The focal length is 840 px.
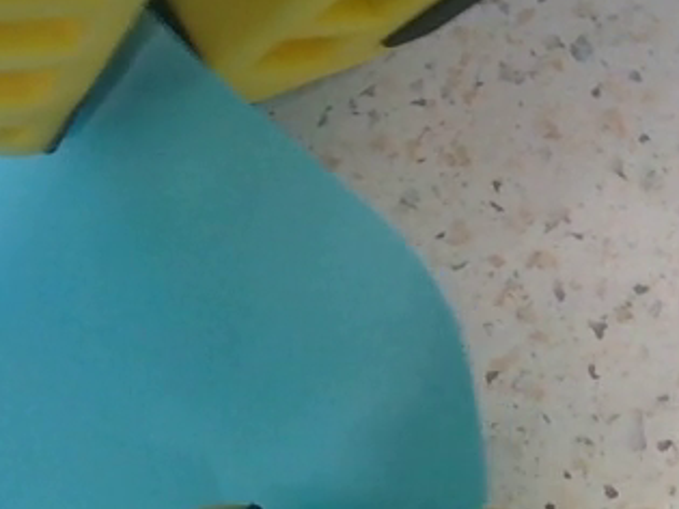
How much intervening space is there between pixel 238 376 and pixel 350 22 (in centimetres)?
5.4

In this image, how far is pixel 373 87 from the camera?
132mm

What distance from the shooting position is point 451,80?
129mm

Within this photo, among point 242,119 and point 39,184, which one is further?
point 39,184

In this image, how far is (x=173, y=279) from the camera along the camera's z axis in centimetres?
12.3

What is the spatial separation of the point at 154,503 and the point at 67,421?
0.02 metres

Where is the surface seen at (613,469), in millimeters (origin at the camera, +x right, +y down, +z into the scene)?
(38, 30, 116)

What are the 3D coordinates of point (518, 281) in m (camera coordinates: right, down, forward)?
(0.026, 0.004, 0.123)

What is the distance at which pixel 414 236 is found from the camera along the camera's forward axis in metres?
0.13

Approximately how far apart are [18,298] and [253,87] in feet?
0.20

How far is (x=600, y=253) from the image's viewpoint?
120 mm

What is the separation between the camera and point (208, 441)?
124 mm

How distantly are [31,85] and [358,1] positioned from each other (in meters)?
0.04

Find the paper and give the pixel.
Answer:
(143,348)

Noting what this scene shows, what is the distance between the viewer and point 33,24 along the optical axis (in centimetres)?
7.1

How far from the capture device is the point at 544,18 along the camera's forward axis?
5.00 inches
